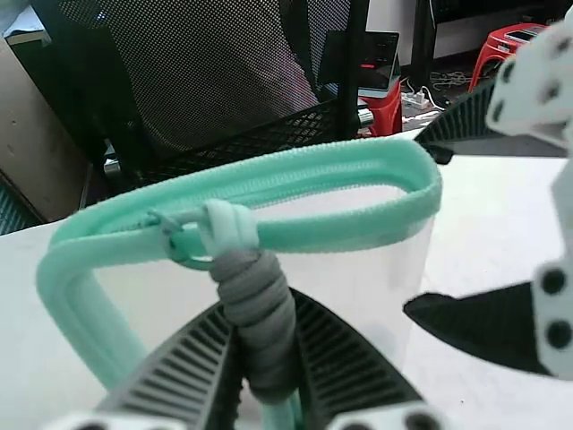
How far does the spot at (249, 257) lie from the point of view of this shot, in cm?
10.2 cm, roughly.

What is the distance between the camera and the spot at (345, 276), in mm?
About 342 mm from the camera.

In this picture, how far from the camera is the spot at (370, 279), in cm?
That's 33.8 cm.

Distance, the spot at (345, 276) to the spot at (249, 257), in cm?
About 25.2 cm, straight-line.

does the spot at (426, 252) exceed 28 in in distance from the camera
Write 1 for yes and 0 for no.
0

